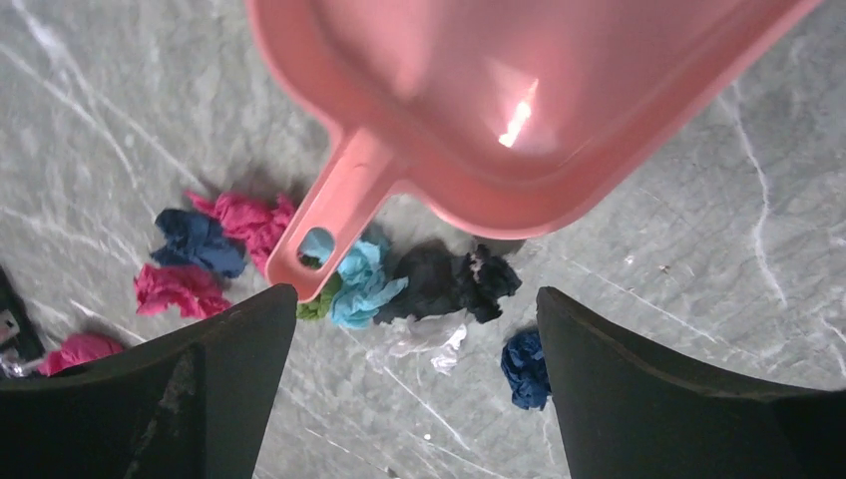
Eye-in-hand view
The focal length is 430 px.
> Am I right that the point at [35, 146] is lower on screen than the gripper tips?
no
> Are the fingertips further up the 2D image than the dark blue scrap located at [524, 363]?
yes
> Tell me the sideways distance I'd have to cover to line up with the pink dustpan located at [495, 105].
3.0cm to the right
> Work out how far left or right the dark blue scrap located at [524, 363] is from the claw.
5.6cm to the right
